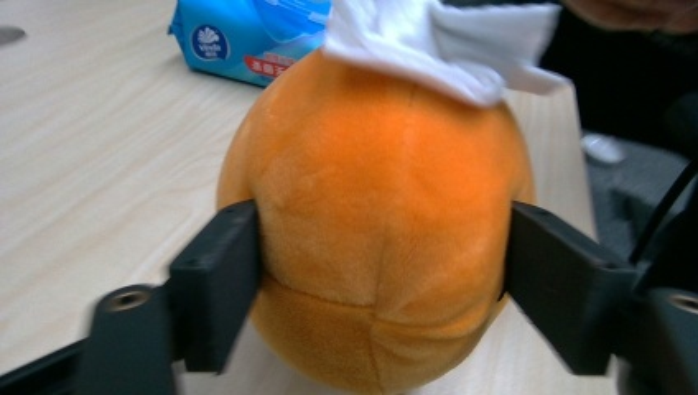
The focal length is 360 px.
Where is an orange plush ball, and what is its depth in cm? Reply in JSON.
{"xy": [381, 168], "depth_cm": 7.2}
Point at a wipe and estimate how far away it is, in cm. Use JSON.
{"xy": [466, 50], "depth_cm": 8.1}
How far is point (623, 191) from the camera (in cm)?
130.5
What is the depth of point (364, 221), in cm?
7.3
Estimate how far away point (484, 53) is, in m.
0.09
